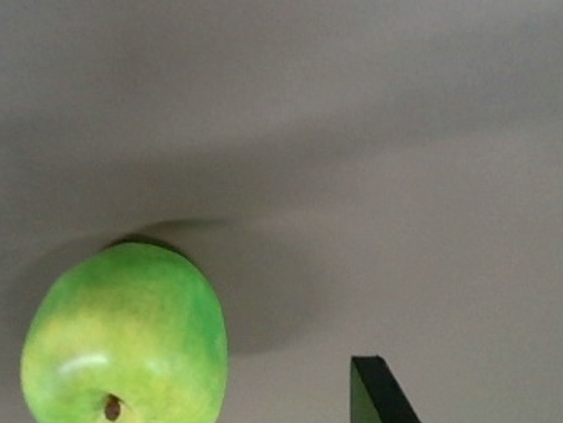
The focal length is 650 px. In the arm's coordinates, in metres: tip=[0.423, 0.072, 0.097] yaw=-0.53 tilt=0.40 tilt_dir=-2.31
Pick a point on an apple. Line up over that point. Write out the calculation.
Apple: at (124, 355)
Going straight down, the gripper lands at: (194, 154)
Error right in the image ≈ -0.020 m
Error up in the image ≈ -0.047 m
Image right, in the arm's axes = (cos(yaw), sin(yaw)) = (cos(-0.53), sin(-0.53)) = (0.863, -0.506)
Image up, in the arm's axes = (-sin(yaw), cos(yaw)) = (0.506, 0.863)
Move = error right * image right + error up * image up = -0.020 * (0.863, -0.506) + (-0.047) * (0.506, 0.863) = (-0.041, -0.030) m
Target = tip + move = (0.423, 0.072) + (-0.041, -0.030) = (0.382, 0.042) m
Distance to move = sqrt((-0.041)^2 + (-0.030)^2) = 0.051 m
Lined up before moving (within 0.02 m)? 0.051 >= 0.02, so no
